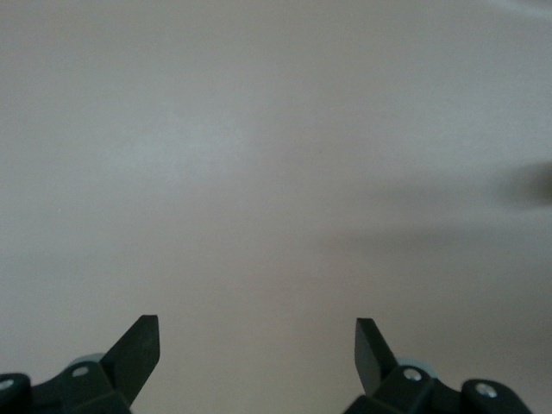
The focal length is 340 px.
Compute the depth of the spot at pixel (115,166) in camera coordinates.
Around 61.8 cm.

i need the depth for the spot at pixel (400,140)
Maybe 59.5 cm.

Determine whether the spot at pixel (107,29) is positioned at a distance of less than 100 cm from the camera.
Yes.

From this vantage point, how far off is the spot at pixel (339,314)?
64.1 cm.

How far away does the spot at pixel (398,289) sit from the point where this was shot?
63.0 cm or so.

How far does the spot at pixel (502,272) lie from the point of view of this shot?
About 62.0 cm from the camera.

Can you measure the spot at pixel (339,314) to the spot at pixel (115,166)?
About 50.7 cm apart.

